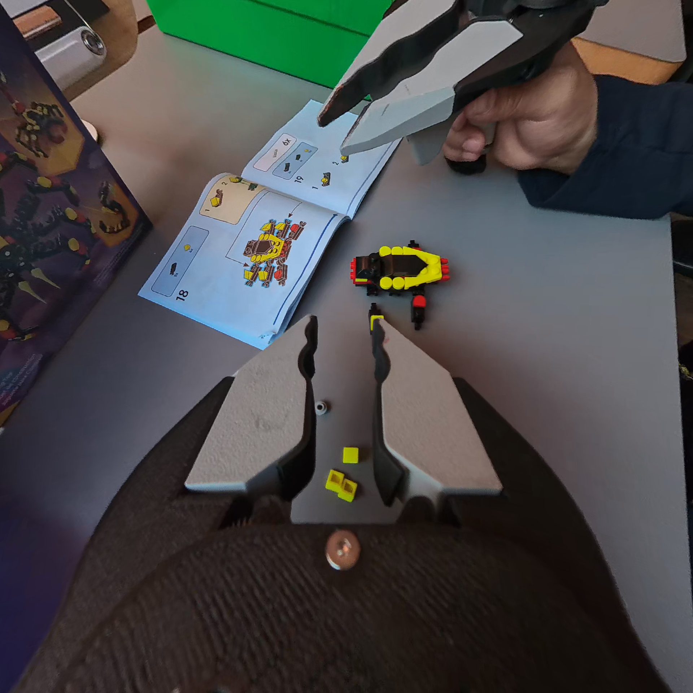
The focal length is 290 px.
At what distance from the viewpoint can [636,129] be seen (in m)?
0.200

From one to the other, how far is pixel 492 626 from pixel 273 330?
6.35 inches

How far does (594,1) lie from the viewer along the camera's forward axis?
14.4cm

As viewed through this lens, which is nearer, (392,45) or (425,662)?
(425,662)

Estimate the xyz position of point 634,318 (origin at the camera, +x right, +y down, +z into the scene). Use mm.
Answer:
(210, -20, 212)

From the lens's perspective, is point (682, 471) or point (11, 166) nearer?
point (11, 166)

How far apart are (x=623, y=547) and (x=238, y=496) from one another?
0.205 meters

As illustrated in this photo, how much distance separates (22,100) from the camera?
0.129 metres

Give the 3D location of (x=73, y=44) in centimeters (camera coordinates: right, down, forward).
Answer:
(-16.7, -18.5, 17.8)

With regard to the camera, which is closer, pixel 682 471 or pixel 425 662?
pixel 425 662

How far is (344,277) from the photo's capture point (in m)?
0.213

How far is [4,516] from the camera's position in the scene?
5.61 inches

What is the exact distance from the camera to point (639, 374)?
0.194 metres

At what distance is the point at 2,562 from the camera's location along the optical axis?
0.135 metres

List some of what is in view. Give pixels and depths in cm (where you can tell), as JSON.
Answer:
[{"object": "grey stud", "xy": [322, 407]}, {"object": "green box", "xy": [270, 37], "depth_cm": 29.0}]

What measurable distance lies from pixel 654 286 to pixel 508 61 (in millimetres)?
202

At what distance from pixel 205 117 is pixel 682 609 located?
479mm

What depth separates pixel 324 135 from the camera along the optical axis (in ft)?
0.905
